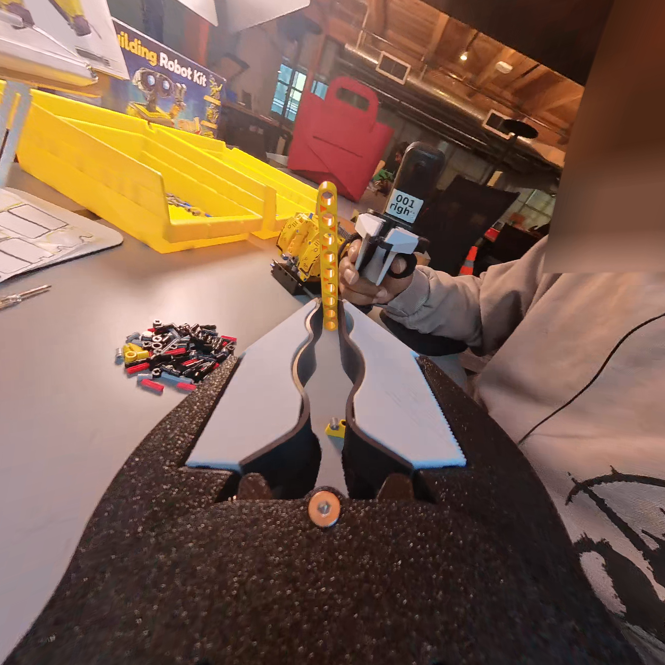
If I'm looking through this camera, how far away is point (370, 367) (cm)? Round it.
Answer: 9 centimeters
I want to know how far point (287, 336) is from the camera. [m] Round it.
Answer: 0.11 meters
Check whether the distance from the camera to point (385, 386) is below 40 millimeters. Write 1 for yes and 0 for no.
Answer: 0
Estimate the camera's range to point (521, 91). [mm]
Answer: 4785 millimeters
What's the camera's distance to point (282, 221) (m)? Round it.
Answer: 0.55 meters
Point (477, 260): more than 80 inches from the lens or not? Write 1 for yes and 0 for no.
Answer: 1
